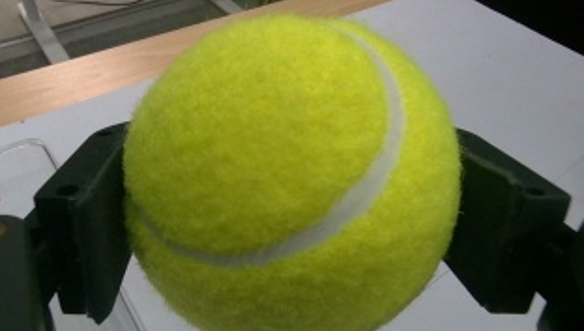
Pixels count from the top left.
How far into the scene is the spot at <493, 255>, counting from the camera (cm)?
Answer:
8.8 cm
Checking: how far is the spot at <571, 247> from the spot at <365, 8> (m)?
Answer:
0.586 m
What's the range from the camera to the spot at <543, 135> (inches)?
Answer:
16.6 in
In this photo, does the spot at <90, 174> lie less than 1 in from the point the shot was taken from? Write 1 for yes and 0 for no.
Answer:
0
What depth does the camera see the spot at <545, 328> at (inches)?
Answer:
3.1 in
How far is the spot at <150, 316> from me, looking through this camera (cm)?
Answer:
23.3 cm
